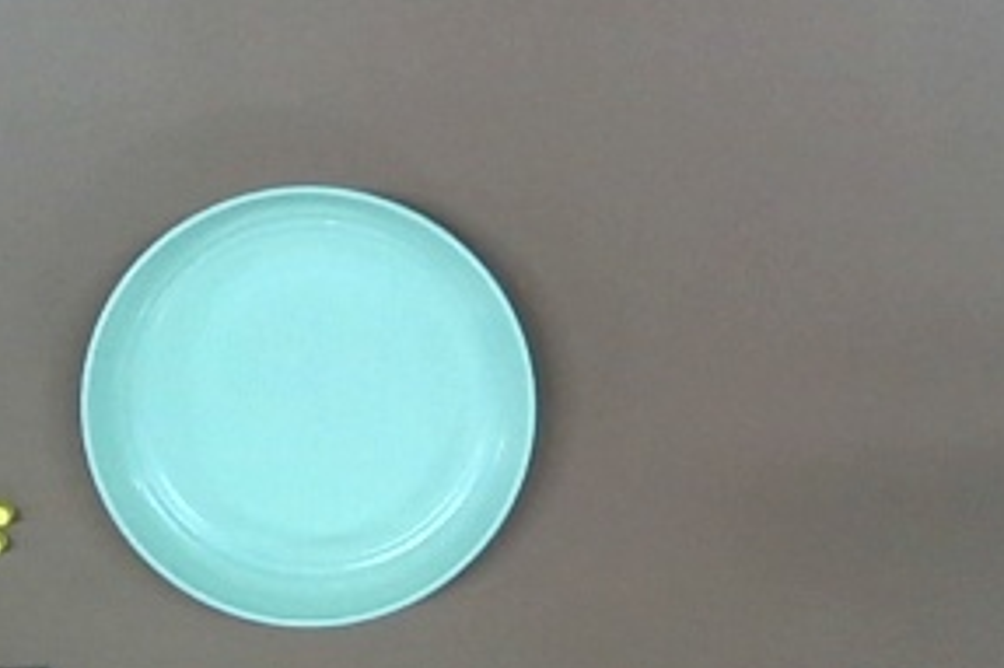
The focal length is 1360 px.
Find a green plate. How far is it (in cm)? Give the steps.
Position in the image: (309, 410)
Edge pixels: (78, 407), (536, 407)
Size in pixels = 536 - 78 = 458 px
True size ≈ 20.1 cm
Distance = focal length · true size / size in pixels = 1360 · 20.1 / 458 = 59.7 cm
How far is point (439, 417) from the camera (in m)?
0.620
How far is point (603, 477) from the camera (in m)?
0.631
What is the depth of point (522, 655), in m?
0.638
